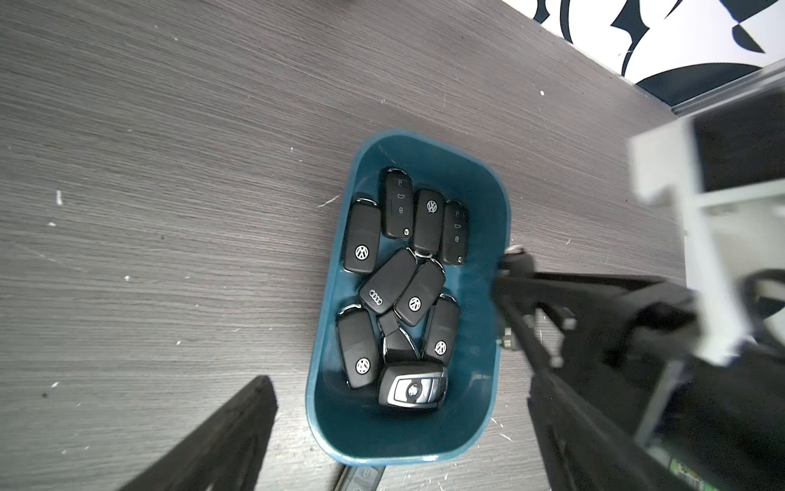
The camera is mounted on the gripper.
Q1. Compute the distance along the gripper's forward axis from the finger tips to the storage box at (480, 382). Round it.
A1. 0.11 m

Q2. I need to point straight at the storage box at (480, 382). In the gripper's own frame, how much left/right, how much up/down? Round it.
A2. right 0.08 m; down 0.14 m

